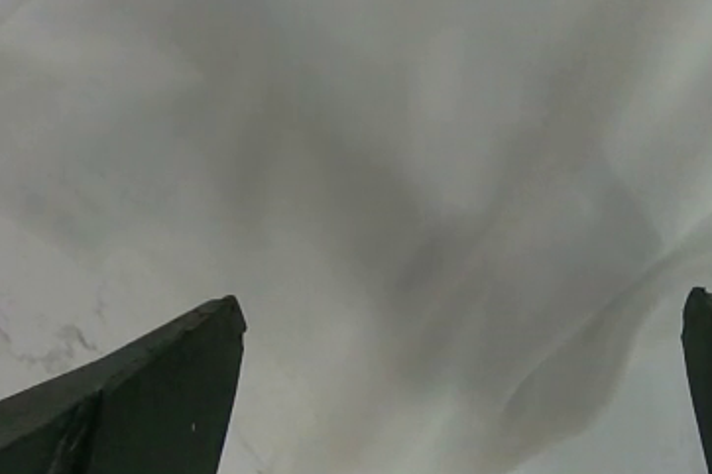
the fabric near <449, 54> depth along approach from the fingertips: 4.1 centimetres
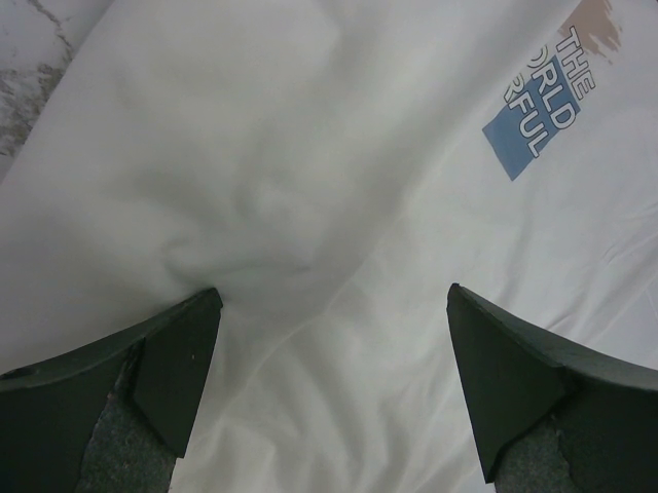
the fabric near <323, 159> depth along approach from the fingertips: 4.2 centimetres
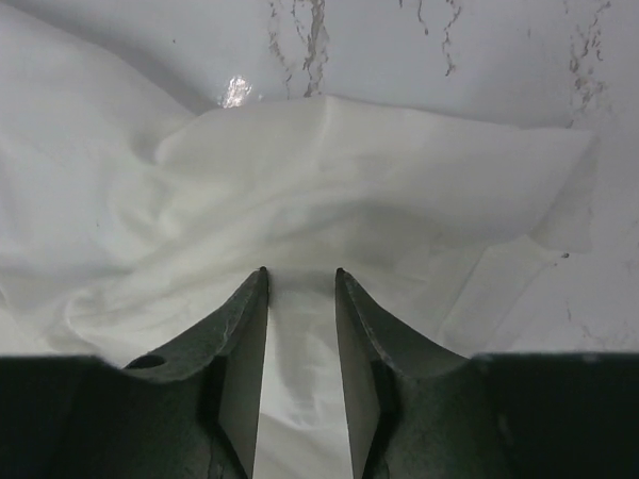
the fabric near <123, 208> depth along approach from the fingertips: 4.6 centimetres
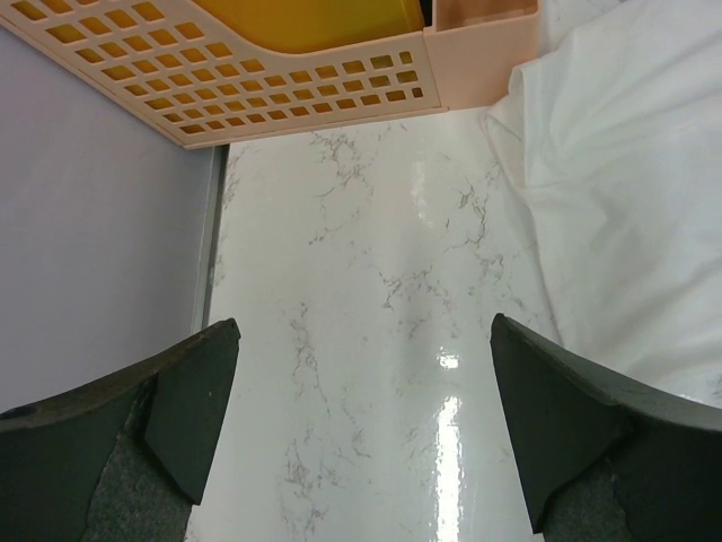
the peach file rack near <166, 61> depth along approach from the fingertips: 22.8 centimetres
